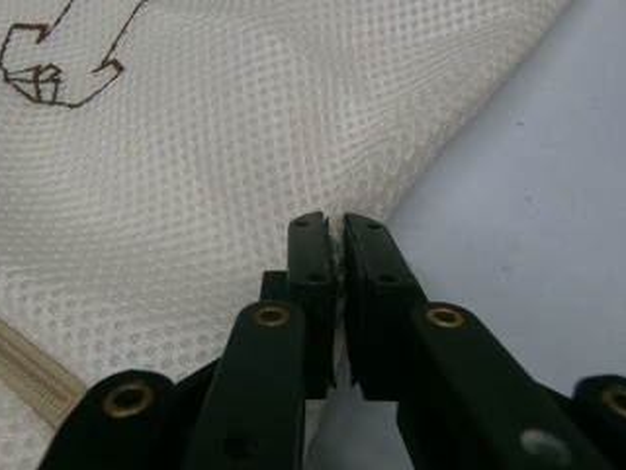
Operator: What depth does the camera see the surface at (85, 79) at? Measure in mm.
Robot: 174 mm.
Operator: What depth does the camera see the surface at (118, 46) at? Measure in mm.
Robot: 180 mm.
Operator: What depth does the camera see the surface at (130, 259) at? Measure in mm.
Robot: 124 mm.
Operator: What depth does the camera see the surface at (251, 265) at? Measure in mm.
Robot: 118 mm.
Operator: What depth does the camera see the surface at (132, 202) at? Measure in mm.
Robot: 140 mm.
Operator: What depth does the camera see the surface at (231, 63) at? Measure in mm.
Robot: 162 mm.
